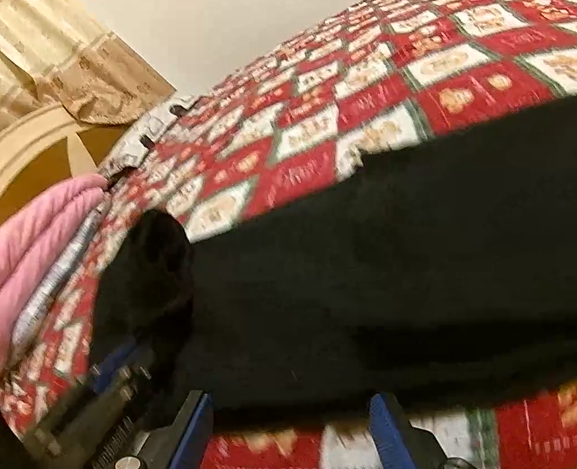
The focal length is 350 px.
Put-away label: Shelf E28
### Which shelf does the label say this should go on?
It should go on shelf E28.

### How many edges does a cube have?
Twelve edges

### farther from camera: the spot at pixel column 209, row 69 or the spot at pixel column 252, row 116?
spot at pixel column 209, row 69

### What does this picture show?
A black piece of fabric lies on a red and white checked cover, with gripper fingers at the bottom edge and something pink and soft at the left.

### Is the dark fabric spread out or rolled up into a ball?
It is mostly spread out, with one part bunched up at the left.

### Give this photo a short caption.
Black cloth on a patterned bed

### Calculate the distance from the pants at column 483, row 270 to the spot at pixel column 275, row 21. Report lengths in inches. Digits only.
91.8

